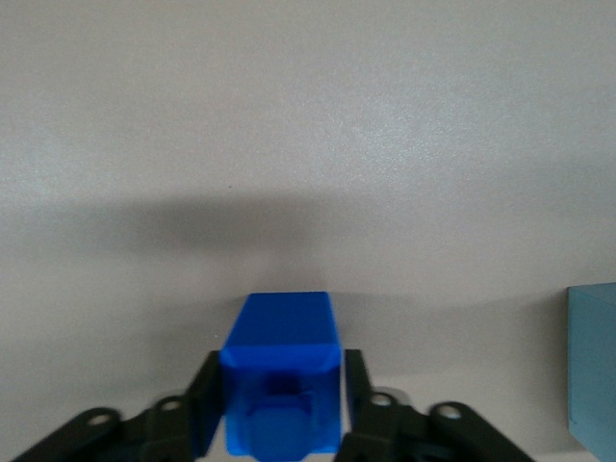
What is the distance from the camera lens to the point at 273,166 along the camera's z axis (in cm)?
19.5

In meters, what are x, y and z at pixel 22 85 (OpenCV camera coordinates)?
(-0.146, -0.074, 0.186)

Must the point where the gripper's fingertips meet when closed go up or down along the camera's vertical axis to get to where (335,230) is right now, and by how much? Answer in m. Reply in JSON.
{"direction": "up", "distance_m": 0.054}

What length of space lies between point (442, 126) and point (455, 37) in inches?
1.78

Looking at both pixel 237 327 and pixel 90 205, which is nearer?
pixel 237 327

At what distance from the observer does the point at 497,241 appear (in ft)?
0.67

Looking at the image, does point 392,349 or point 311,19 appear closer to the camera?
point 311,19

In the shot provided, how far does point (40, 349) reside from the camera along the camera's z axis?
0.675 feet

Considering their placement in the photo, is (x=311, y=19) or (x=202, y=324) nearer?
(x=311, y=19)

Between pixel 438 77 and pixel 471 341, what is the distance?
0.481 feet

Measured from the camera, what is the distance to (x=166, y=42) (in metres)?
0.18

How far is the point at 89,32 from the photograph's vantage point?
0.18 m

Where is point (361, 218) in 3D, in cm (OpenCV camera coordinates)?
(2.6, -0.7, 20.0)

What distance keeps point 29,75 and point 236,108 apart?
10.5 cm

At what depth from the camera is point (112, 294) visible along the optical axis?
20.2 cm

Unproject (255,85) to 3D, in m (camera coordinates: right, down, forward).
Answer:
(-0.029, -0.075, 0.189)

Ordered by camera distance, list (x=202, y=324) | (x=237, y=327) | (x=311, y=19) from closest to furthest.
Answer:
(x=237, y=327)
(x=311, y=19)
(x=202, y=324)

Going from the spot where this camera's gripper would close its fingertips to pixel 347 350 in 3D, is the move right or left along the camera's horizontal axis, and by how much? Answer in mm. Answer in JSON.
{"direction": "right", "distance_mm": 24}

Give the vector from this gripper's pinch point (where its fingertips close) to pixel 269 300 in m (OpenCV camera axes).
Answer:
(-0.013, -0.017, 0.039)

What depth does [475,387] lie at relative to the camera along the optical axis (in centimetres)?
21.5

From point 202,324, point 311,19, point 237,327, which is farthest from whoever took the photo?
point 202,324

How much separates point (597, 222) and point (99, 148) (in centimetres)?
27.2

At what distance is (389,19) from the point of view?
0.611ft

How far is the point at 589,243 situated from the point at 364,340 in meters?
0.14

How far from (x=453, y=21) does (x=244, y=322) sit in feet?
0.59

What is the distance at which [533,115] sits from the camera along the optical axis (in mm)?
195

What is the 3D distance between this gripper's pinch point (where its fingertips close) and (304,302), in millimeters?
39
